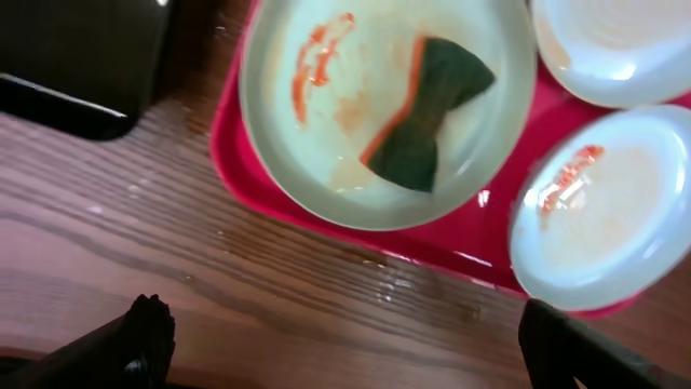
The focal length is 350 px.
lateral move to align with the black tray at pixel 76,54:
left: 0.15 m
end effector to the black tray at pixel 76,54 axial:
0.14 m
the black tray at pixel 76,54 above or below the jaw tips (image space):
above
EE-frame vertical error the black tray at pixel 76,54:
up: 0.06 m
